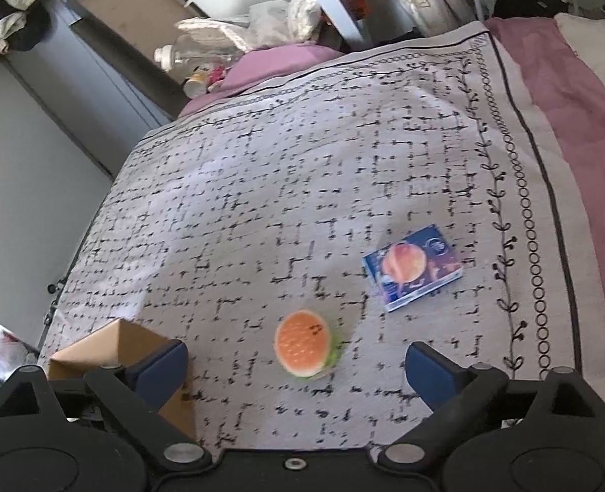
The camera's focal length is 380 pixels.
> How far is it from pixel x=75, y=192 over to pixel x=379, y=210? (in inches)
64.0 inches.
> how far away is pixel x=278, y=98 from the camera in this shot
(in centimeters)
59.7 centimeters.
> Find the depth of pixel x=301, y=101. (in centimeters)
55.2 centimeters.
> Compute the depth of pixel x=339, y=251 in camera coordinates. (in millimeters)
356 millimeters.
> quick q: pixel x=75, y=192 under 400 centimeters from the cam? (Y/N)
Y.
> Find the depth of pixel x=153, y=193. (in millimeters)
608 millimeters.
